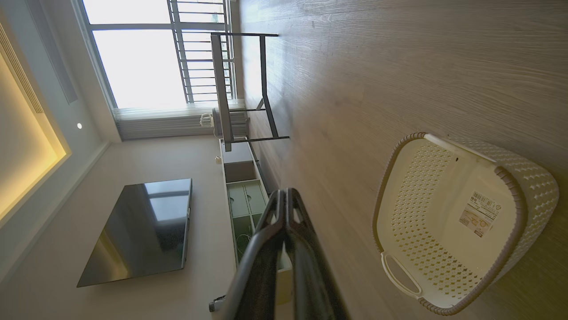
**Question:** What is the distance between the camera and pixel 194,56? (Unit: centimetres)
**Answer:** About 336.7cm.

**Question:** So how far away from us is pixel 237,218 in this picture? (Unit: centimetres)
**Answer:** I'd estimate 166.1cm.

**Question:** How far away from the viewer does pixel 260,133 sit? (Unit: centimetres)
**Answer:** 277.1cm.

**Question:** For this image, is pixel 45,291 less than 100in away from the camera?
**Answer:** Yes

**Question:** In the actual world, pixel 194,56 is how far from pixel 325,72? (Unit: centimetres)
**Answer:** Estimated: 307.1cm.

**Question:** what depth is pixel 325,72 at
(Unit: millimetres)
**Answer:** Maybe 1008mm.

